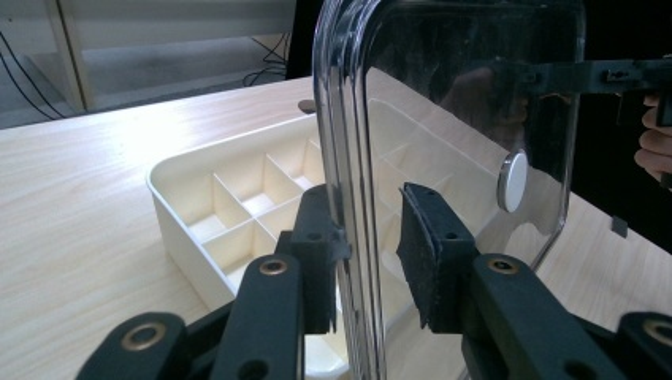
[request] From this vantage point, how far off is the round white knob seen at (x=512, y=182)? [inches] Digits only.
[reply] 9.5
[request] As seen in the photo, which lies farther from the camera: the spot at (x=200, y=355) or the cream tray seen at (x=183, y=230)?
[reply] cream tray seen at (x=183, y=230)
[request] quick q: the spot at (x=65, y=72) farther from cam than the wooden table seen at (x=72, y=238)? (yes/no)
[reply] yes
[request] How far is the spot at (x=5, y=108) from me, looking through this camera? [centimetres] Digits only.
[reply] 120.8
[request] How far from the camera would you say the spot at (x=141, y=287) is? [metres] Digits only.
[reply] 0.261
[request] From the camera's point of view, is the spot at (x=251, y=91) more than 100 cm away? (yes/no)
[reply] no
